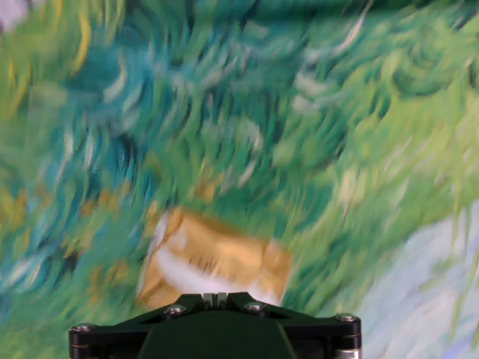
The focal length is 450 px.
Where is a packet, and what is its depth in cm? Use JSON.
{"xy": [205, 259], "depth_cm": 40.9}
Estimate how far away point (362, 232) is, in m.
0.476
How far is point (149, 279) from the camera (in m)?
0.419
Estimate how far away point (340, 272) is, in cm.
47.5
